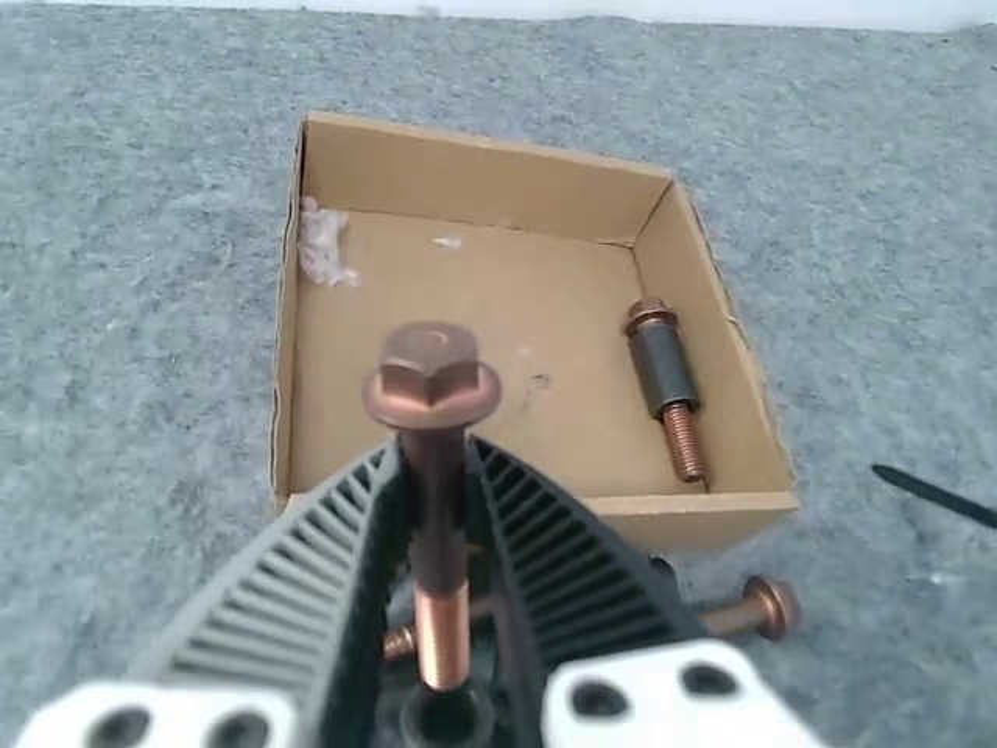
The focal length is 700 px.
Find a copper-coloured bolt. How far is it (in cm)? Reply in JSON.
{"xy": [656, 351], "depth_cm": 27.4}
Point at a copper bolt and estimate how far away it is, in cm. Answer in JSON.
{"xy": [770, 611], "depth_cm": 22.5}
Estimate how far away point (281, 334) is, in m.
0.208
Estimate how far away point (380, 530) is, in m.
0.104
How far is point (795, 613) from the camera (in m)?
0.225
